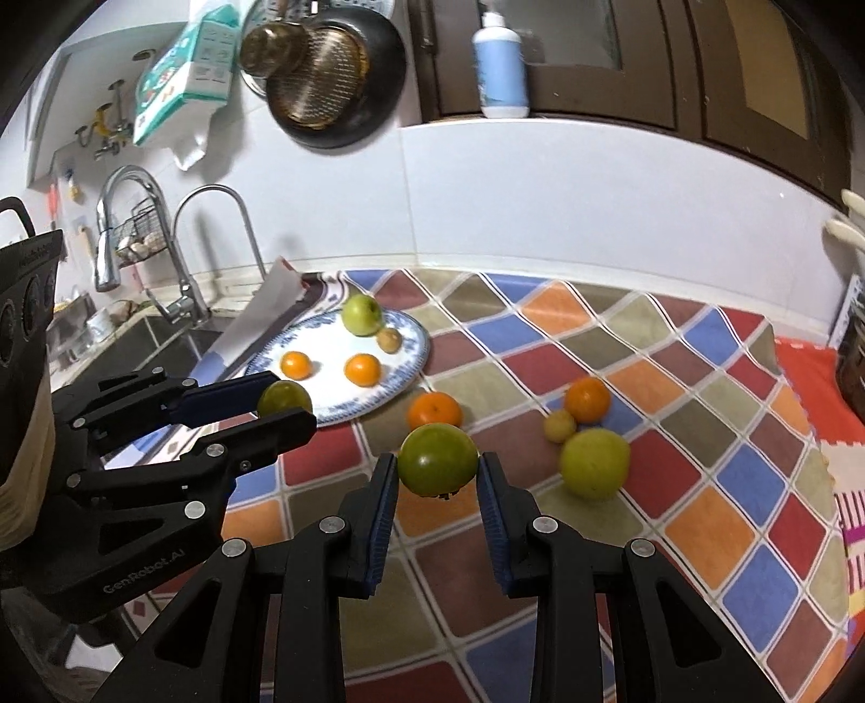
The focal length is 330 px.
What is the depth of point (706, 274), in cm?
32.2
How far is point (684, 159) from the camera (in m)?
0.249
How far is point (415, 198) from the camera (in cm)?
40.6
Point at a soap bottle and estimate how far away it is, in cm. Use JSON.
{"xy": [503, 103], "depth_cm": 29.7}
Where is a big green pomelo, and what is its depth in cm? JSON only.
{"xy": [596, 457], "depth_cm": 18.8}
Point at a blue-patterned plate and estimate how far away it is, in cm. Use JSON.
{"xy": [323, 338], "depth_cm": 40.8}
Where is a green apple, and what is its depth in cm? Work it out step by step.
Position in the image: (361, 313)
Edges: (348, 330), (376, 301)
Size in the image = sqrt((376 - 348)^2 + (330 - 301)^2) = 40 px
Physical size: about 4.8 cm
Distance = focal length * physical size / size in the image = 330 * 4.8 / 40 = 39.6 cm
